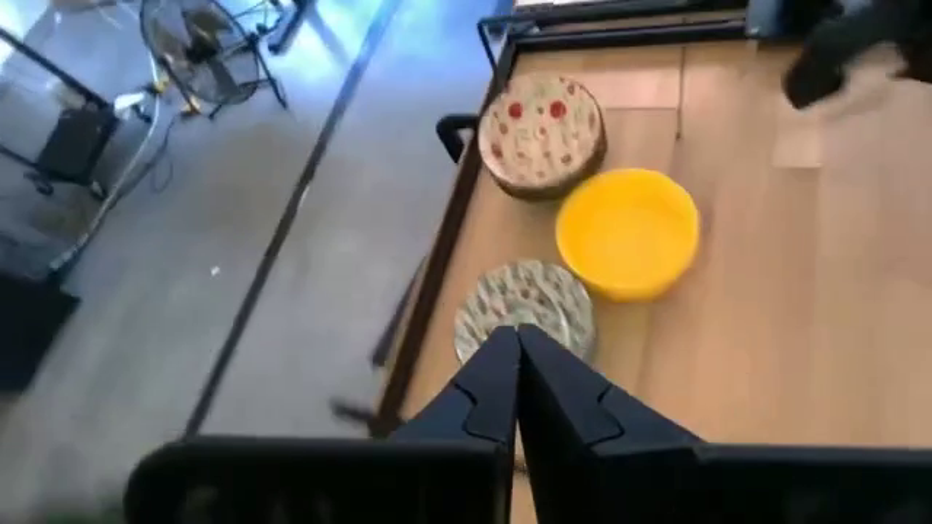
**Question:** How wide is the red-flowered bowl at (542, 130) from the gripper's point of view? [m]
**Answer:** 0.123 metres

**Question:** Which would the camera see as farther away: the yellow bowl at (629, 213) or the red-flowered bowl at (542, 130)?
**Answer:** The red-flowered bowl

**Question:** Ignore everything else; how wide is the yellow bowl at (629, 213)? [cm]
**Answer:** 11.3 centimetres

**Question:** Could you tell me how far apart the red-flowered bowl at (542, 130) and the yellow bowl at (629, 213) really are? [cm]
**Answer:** 13.3 centimetres

